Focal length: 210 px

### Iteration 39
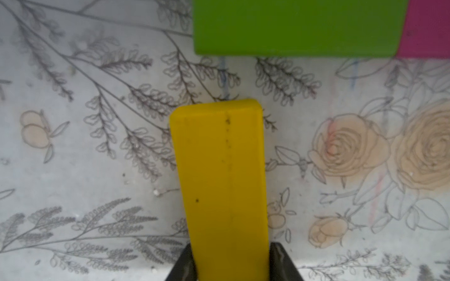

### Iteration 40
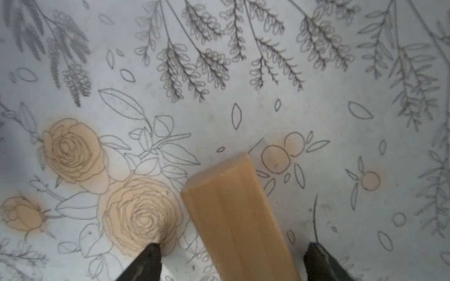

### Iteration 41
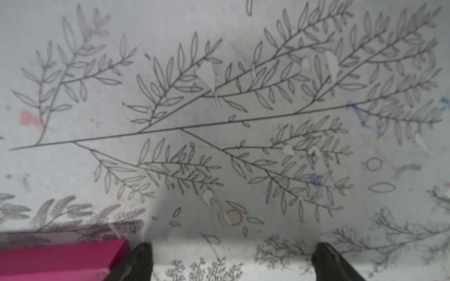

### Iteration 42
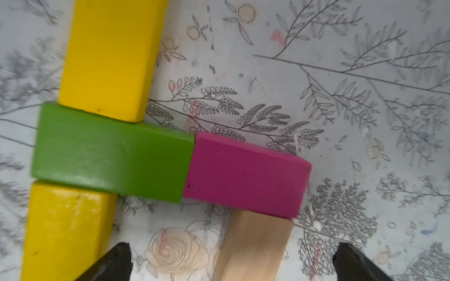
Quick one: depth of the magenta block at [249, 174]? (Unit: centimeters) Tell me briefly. Estimated at 10.3 centimeters.
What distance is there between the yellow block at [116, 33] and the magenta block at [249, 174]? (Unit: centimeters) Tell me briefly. Straight line: 7.9 centimeters.
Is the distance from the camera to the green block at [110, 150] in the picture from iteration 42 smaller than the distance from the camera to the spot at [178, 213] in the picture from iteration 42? yes
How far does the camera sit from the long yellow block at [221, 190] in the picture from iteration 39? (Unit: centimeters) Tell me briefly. About 7.5 centimeters.
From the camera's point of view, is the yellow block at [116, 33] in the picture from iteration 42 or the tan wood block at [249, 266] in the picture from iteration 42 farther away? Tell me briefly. It would be the tan wood block.
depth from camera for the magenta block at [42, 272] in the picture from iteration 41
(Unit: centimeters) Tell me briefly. Approximately 8.8 centimeters.
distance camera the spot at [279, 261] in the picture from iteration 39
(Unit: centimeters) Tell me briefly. About 8.1 centimeters.
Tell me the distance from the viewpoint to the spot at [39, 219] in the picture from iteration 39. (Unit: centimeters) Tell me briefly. The depth is 9.2 centimeters.
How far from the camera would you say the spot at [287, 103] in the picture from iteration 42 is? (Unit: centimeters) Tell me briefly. Around 11.4 centimeters.
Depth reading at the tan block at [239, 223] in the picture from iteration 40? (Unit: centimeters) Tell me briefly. That's 8.1 centimeters.
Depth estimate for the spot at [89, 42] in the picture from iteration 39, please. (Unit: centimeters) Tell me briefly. It's roughly 7.2 centimeters from the lens.
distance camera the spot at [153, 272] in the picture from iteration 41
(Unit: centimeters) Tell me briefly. About 10.3 centimeters from the camera.
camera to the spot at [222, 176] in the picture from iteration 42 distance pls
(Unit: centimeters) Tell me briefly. About 10.1 centimeters from the camera.
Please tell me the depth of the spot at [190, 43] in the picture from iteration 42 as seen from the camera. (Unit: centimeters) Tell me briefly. Depth: 10.1 centimeters.
